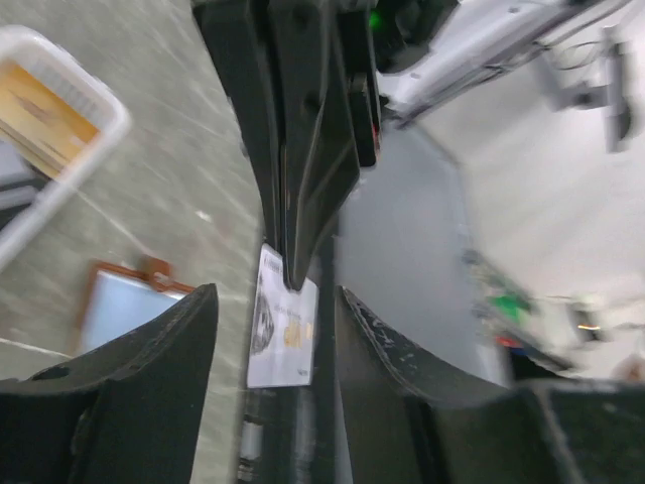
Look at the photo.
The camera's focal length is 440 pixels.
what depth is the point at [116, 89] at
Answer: Approximately 0.425 m.
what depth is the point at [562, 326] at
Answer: Approximately 1.059 m.
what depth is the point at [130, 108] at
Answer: Approximately 0.428 m.
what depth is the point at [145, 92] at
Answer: Approximately 0.451 m.
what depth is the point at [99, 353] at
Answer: Approximately 0.085 m.
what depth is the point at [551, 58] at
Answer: Approximately 0.776 m.
